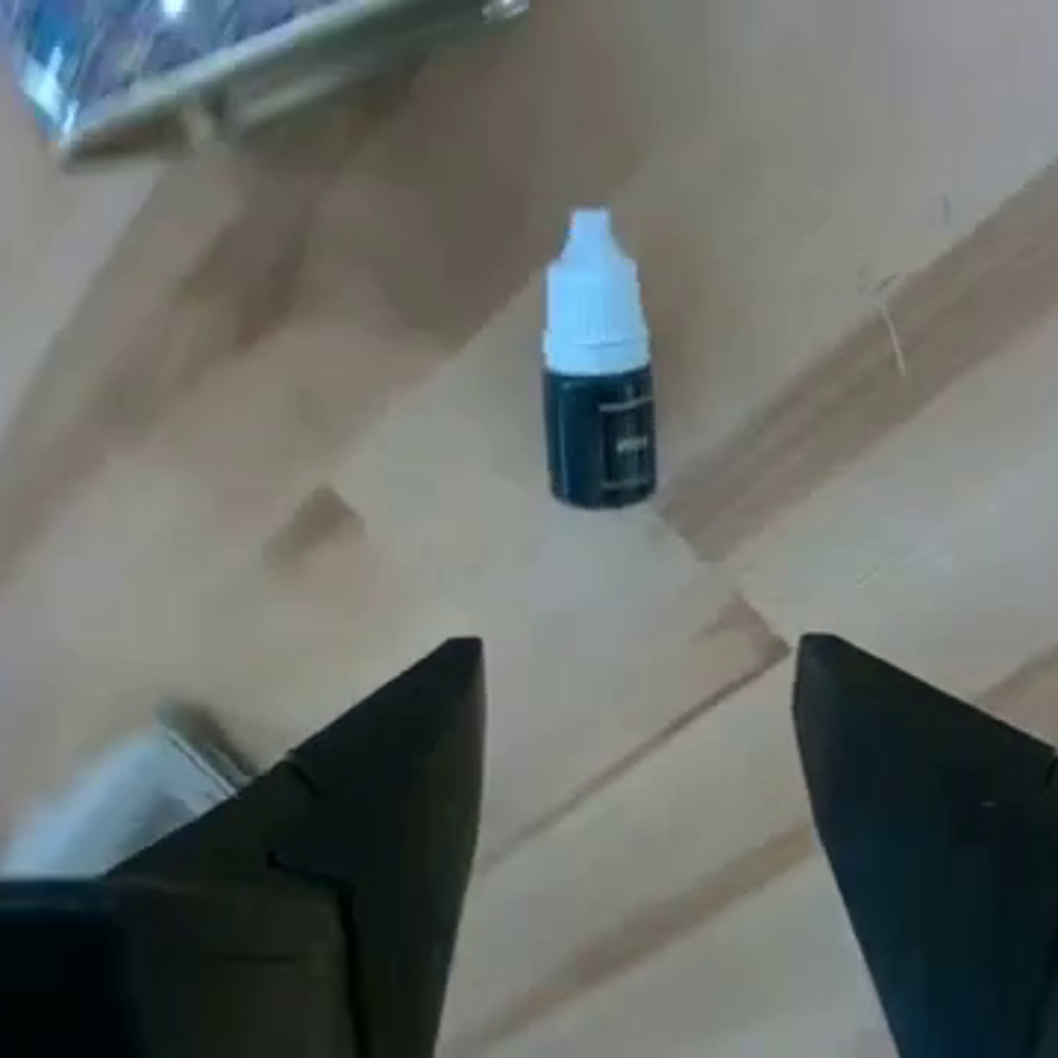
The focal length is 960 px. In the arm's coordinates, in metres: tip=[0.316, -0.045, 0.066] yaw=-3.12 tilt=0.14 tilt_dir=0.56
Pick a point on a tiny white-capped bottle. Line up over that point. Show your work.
Tiny white-capped bottle: at (598, 380)
Spot straight below the gripper: (680, 460)
Error right in the image ≈ -0.014 m
Error up in the image ≈ 0.020 m
Image right, in the arm's axes = (cos(yaw), sin(yaw)) = (cos(-3.12), sin(-3.12)) = (-1.000, -0.022)
Image up, in the arm's axes = (-sin(yaw), cos(yaw)) = (0.022, -1.000)
Move = error right × image right + error up × image up = -0.014 × (-1.000, -0.022) + 0.020 × (0.022, -1.000) = (0.014, -0.020) m
New position = tip + move = (0.316, -0.045) + (0.014, -0.020) = (0.330, -0.065) m
Distance to move = √(0.014² + (-0.020)²) = 0.024 m
Lined up already (within 0.02 m)? 0.024 ≥ 0.02, so no
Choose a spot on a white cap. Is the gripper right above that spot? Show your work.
White cap: at (592, 318)
Spot straight below the gripper: (680, 460)
Error right in the image ≈ -0.015 m
Error up in the image ≈ 0.029 m
Image right, in the arm's axes = (cos(yaw), sin(yaw)) = (cos(-3.12), sin(-3.12)) = (-1.000, -0.022)
Image up, in the arm's axes = (-sin(yaw), cos(yaw)) = (0.022, -1.000)
Move = error right × image right + error up × image up = -0.015 × (-1.000, -0.022) + 0.029 × (0.022, -1.000) = (0.016, -0.029) m
New position = tip + move = (0.316, -0.045) + (0.016, -0.029) = (0.332, -0.074) m
Distance to move = √(0.016² + (-0.029)²) = 0.033 m
Lined up (within 0.02 m)? 0.033 ≥ 0.02, so no
